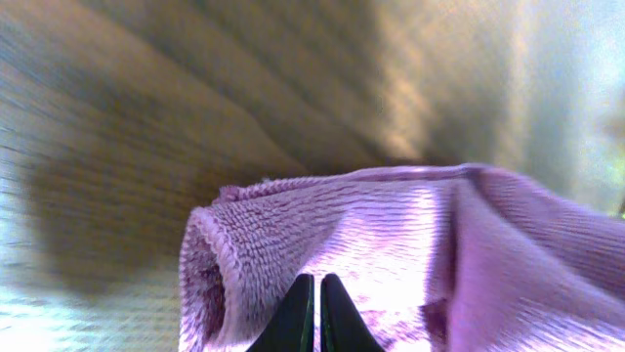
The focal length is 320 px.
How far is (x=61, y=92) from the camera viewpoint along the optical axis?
7.2 centimetres

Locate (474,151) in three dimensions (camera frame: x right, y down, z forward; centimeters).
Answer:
(9.1, -1.5, 17.9)

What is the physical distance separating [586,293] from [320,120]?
10.9 centimetres

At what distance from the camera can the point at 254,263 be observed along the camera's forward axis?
83mm

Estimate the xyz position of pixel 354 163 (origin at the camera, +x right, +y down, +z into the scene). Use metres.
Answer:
(0.016, -0.005, 0.129)

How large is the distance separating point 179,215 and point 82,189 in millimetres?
25

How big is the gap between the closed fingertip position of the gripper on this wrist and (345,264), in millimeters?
30

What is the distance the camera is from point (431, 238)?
0.448 feet

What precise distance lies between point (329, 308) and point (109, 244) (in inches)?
2.46

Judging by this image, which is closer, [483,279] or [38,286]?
[38,286]

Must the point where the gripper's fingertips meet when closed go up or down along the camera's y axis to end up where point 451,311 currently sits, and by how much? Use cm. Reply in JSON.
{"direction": "down", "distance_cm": 3.0}

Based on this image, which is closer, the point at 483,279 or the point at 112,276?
the point at 112,276

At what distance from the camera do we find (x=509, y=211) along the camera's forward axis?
0.14 meters

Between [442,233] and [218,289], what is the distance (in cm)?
9.7

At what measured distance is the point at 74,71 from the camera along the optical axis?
0.238 ft

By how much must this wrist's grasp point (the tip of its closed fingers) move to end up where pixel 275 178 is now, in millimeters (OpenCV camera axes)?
(-12, -33, 15)

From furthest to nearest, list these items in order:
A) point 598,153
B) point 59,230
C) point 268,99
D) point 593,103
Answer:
point 598,153 → point 593,103 → point 268,99 → point 59,230

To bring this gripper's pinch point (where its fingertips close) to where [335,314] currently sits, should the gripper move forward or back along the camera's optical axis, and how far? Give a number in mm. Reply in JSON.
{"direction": "back", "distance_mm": 28}

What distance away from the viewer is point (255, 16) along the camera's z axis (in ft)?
0.30

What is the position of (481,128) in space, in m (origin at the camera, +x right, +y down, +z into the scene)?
(0.095, -0.027, 0.178)

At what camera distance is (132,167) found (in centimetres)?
8.4

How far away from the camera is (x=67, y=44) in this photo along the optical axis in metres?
0.07

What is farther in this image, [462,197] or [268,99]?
[462,197]

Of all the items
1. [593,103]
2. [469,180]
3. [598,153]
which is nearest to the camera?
[469,180]

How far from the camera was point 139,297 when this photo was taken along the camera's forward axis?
0.309 ft

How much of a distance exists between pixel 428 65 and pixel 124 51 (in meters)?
0.12
